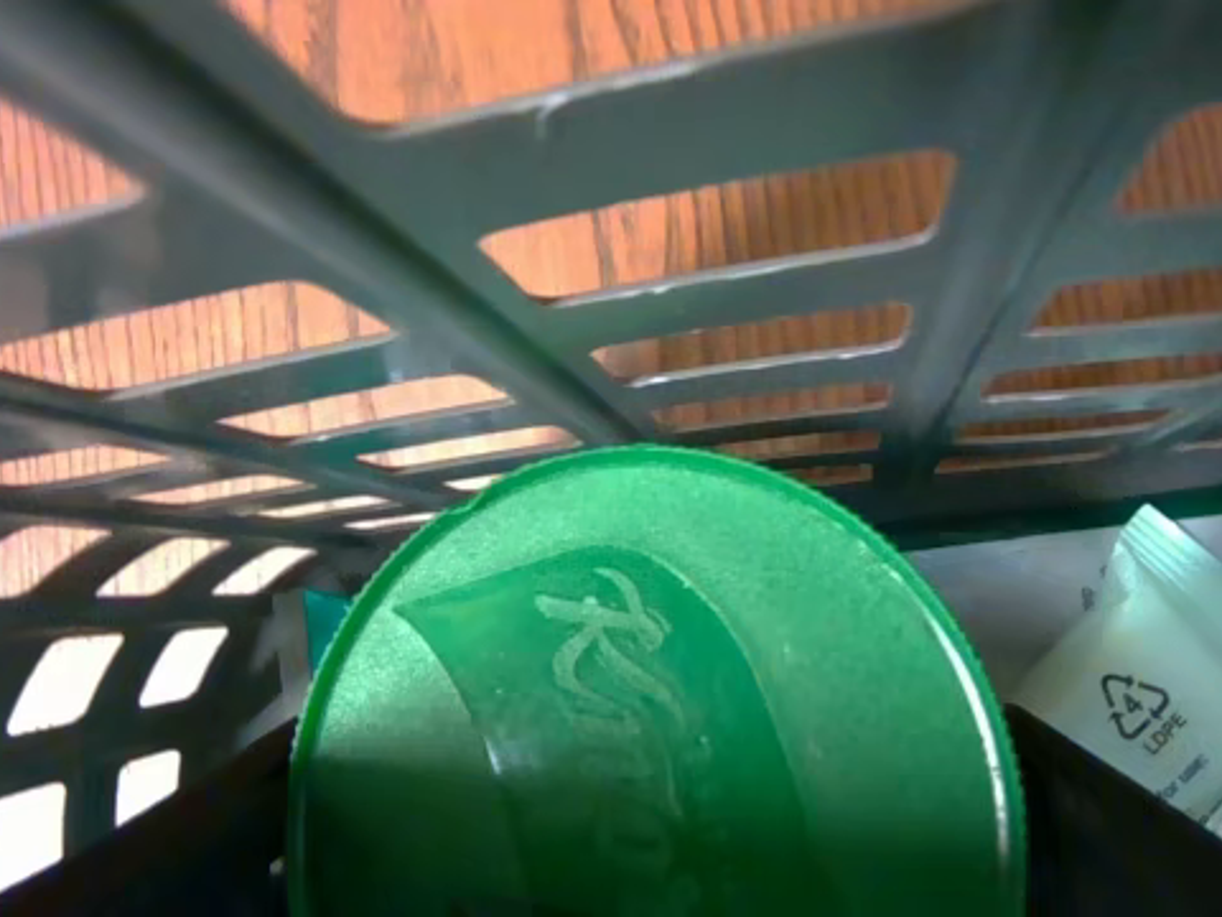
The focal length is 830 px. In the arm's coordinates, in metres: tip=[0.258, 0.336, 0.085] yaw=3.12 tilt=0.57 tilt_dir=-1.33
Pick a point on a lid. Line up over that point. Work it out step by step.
Lid: pixel (650, 717)
Where the gripper would land: (652, 751)
Offset right in the image ≈ 0.004 m
Offset up in the image ≈ 0.008 m
Image right, in the arm's axes = (cos(yaw), sin(yaw)) = (cos(3.12), sin(3.12)) = (-1.000, 0.022)
Image up, in the arm's axes = (-sin(yaw), cos(yaw)) = (-0.022, -1.000)
Move = offset right * image right + offset up * image up = 0.004 * (-1.000, 0.022) + 0.008 * (-0.022, -1.000) = (-0.004, -0.008) m
New position = tip + move = (0.258, 0.336) + (-0.004, -0.008) = (0.254, 0.328) m
Distance to move = sqrt((-0.004)^2 + (-0.008)^2) = 0.009 m
Lined up before moving (within 0.02 m)? 0.009 < 0.02, so yes
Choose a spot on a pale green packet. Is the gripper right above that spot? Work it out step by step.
Pale green packet: pixel (1182, 683)
Where the gripper would land: (652, 751)
Offset right in the image ≈ 0.075 m
Offset up in the image ≈ 0.003 m
Image right, in the arm's axes = (cos(yaw), sin(yaw)) = (cos(3.12), sin(3.12)) = (-1.000, 0.022)
Image up, in the arm's axes = (-sin(yaw), cos(yaw)) = (-0.022, -1.000)
Move = offset right * image right + offset up * image up = 0.075 * (-1.000, 0.022) + 0.003 * (-0.022, -1.000) = (-0.075, -0.001) m
New position = tip + move = (0.258, 0.336) + (-0.075, -0.001) = (0.183, 0.335) m
Distance to move = sqrt((-0.075)^2 + (-0.001)^2) = 0.075 m
Lined up (within 0.02 m)? 0.075 >= 0.02, so no
